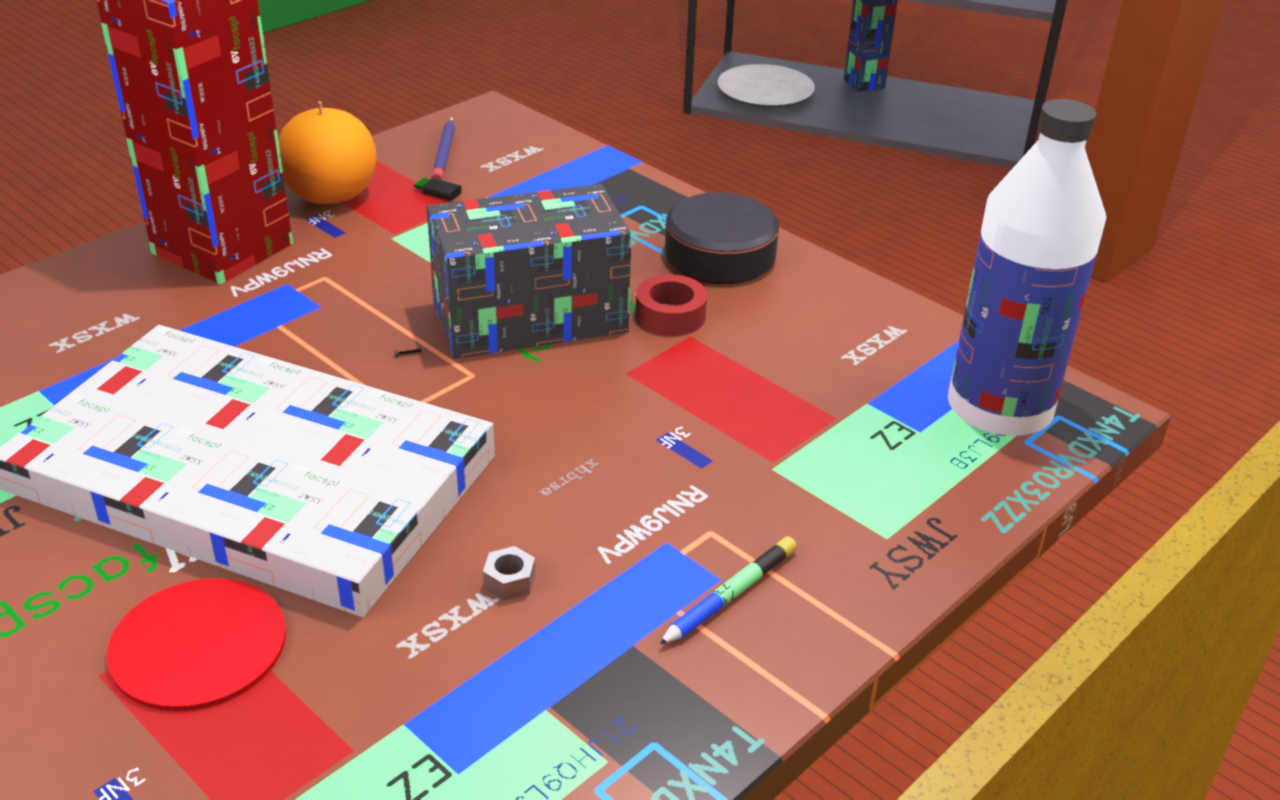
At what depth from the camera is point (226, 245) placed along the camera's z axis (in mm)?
989

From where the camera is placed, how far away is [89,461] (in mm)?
795

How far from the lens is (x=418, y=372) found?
0.919 meters

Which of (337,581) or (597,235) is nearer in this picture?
(337,581)

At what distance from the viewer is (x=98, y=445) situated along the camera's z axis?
0.807 metres

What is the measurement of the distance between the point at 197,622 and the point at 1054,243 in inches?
20.61

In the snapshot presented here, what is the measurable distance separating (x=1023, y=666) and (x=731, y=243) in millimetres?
895

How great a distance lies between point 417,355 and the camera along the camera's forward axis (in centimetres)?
93.5

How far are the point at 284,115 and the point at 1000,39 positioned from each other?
1.658 m

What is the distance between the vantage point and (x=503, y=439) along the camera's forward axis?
86.5 centimetres

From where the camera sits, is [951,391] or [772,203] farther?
[772,203]

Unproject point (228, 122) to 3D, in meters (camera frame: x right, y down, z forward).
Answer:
(-0.284, -0.192, 0.949)

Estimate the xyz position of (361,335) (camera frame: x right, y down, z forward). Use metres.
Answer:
(-0.193, -0.045, 0.952)

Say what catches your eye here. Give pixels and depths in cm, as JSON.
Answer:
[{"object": "pen", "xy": [729, 590], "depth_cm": 75.1}, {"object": "nut", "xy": [509, 564], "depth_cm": 76.7}]

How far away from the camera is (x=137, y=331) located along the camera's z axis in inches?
37.35

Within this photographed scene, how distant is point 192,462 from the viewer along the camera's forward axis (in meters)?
0.797

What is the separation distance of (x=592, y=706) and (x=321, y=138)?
0.547m

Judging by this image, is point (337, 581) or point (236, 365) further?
point (236, 365)
